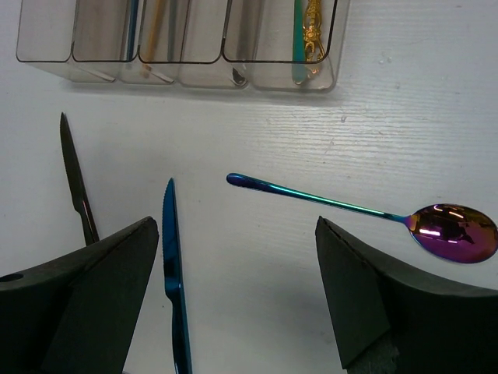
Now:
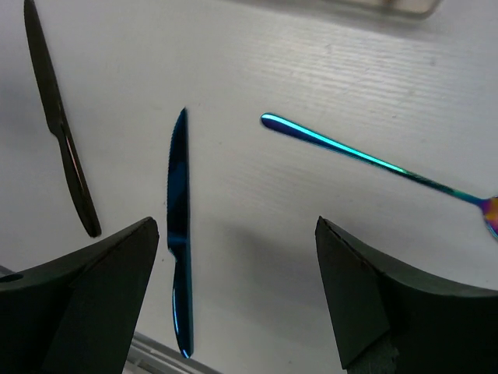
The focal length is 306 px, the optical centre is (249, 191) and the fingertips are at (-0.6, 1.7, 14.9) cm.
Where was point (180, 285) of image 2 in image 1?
[178, 328]
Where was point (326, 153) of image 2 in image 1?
[278, 198]
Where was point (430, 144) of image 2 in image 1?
[354, 179]
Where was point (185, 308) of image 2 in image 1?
[183, 349]
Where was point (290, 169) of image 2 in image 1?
[253, 214]
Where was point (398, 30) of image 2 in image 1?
[313, 102]
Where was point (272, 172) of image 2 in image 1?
[240, 219]
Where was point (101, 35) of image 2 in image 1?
[112, 135]
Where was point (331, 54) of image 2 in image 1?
[270, 124]
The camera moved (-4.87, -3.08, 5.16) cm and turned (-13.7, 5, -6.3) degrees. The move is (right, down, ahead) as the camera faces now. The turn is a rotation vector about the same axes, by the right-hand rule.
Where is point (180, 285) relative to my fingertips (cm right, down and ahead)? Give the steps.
Match in image 1: (178, 328)
Lens distortion: small
With the camera's turn undone = (178, 328) rotated by (13.7, -5, 6.3) degrees = (145, 240)
Shift in y = 240 − 285 = -45 px
Pixels from centre = 240 − 191 = 49 px
Depth = (focal length × move down − pixels from centre × move ahead) ÷ shift = (306 × (-3.08) − 49 × 5.16) ÷ (-45) = (-942.48 − 252.84) ÷ (-45) = -1195.32 ÷ (-45) = 26.6 cm
Right of the camera = (x − centre x) × depth ÷ focal length = (180 − 249) × 26.6 ÷ 306 = -6.0 cm
Down from the camera = (y − centre y) × depth ÷ focal length = (285 − 191) × 26.6 ÷ 306 = 8.2 cm
Offset = (right, down, depth) − fingertips = (-6.0, 8.2, 26.6) − (-0.6, 1.7, 14.9) = (-5.4, 6.5, 11.7) cm
Between the fingers? no
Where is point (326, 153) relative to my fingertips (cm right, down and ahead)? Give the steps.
Match in image 1: (278, 198)
Lens distortion: small
With the camera's turn undone = (278, 198) rotated by (13.7, -5, 6.3) degrees = (255, 126)
Shift in x = 255 − 326 = -71 px
Pixels from centre = 255 − 249 = 6 px
Depth = (focal length × move right − pixels from centre × move ahead) ÷ shift = (306 × (-4.87) − 6 × 5.16) ÷ (-71) = (-1490.22 − 30.96) ÷ (-71) = -1521.18 ÷ (-71) = 21.4 cm
Right of the camera = (x − centre x) × depth ÷ focal length = (326 − 249) × 21.4 ÷ 306 = 5.4 cm
Down from the camera = (y − centre y) × depth ÷ focal length = (153 − 191) × 21.4 ÷ 306 = -2.7 cm
Offset = (right, down, depth) − fingertips = (5.4, -2.7, 21.4) − (-0.6, 1.7, 14.9) = (6.0, -4.4, 6.5) cm
Between the fingers? no
